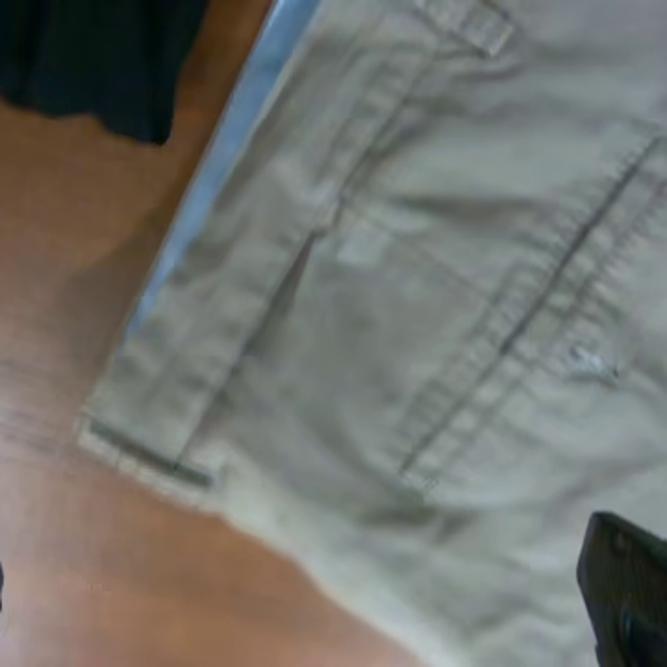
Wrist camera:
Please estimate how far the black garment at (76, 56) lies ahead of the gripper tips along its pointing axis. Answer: I'd say 14.6 cm.
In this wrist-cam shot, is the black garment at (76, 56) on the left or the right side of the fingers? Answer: I'd say left.
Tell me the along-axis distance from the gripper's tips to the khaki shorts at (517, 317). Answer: 12.7 cm.
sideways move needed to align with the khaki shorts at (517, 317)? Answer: 8.1 cm to the right.
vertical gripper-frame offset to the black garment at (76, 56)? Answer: You need 6.8 cm up.
